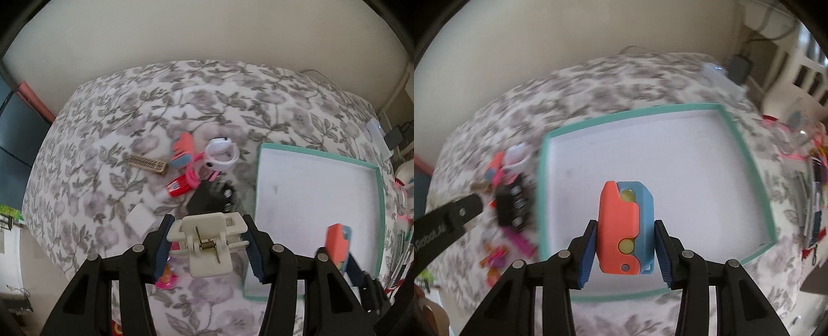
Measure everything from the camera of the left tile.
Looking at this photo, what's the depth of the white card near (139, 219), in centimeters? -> 22.3cm.
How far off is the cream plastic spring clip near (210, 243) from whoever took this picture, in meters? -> 0.082m.
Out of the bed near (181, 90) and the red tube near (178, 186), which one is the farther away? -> The bed.
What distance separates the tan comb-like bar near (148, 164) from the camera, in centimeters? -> 26.6cm.
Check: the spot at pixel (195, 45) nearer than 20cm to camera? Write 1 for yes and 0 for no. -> 0
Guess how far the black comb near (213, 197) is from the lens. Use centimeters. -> 18.8cm.
